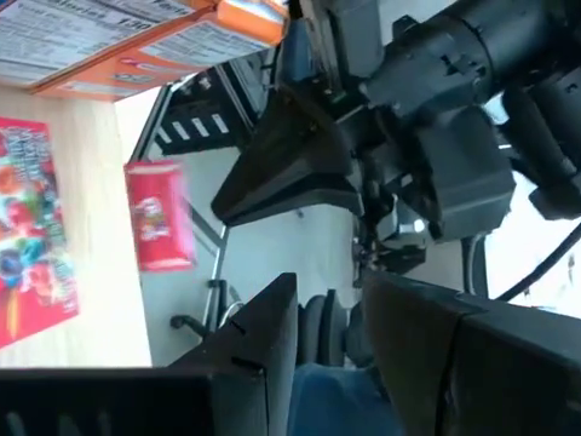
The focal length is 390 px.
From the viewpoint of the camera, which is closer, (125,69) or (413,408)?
(413,408)

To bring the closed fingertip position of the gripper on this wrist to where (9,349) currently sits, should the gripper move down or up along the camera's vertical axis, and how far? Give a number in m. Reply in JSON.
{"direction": "down", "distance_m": 0.039}

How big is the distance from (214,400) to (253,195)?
0.19 m

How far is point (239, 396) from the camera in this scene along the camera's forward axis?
45 millimetres

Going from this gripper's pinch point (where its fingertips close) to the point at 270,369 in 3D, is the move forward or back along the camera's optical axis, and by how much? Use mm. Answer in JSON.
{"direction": "back", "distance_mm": 46}

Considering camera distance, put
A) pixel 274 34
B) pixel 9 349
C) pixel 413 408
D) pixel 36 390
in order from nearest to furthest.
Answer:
pixel 36 390, pixel 413 408, pixel 274 34, pixel 9 349

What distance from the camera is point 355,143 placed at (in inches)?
8.35

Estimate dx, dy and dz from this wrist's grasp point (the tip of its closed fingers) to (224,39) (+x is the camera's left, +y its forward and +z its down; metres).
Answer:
(0.034, 0.032, -0.084)

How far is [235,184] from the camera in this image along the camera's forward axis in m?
0.22

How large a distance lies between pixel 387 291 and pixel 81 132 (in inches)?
7.84

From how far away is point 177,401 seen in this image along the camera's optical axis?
35 mm

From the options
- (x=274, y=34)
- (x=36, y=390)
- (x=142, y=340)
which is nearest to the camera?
(x=36, y=390)

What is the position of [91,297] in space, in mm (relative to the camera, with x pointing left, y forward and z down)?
(111, 217, 44)

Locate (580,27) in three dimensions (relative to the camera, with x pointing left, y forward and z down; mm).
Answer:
(-145, 194, -95)

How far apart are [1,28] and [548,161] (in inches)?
9.61

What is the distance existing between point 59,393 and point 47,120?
199 mm

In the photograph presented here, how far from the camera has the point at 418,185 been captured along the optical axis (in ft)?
0.69

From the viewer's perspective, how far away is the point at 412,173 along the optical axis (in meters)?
0.21

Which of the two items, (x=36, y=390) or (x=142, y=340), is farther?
(x=142, y=340)

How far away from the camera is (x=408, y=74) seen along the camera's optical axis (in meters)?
0.21

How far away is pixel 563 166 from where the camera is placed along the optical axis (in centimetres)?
20.5

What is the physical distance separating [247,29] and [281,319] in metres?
0.10

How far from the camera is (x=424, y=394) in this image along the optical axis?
0.218 ft

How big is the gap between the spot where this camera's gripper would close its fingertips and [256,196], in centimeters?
12.1

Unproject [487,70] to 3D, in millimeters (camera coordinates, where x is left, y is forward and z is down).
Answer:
(-107, 212, -80)

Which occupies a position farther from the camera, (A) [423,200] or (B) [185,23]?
(A) [423,200]

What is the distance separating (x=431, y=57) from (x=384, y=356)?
0.596 ft
